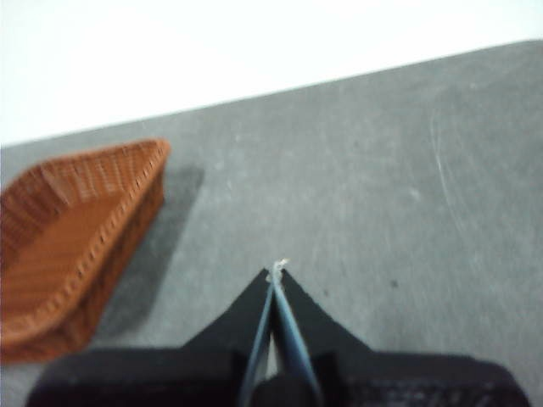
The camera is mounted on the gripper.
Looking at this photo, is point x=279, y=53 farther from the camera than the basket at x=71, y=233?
yes

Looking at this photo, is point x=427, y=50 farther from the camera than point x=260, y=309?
yes

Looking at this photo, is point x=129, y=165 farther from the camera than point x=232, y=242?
yes

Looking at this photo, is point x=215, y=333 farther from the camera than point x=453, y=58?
no

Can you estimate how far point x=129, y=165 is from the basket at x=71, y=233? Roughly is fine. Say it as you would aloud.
one hundred four millimetres

